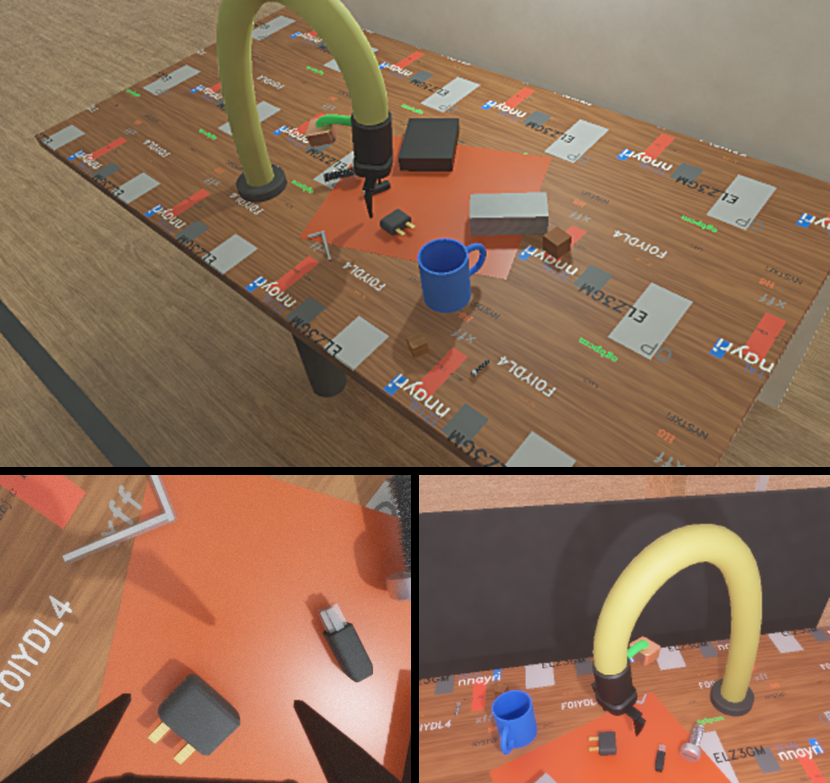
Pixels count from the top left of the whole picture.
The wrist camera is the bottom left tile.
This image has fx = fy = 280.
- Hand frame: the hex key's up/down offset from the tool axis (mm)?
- Up by 79 millimeters
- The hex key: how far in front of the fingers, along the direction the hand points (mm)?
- About 54 millimeters
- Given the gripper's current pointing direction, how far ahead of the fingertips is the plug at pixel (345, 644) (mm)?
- About 43 millimeters
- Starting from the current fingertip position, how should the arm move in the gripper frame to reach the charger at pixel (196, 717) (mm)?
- Left by 10 millimeters, then down by 29 millimeters, then forward by 28 millimeters
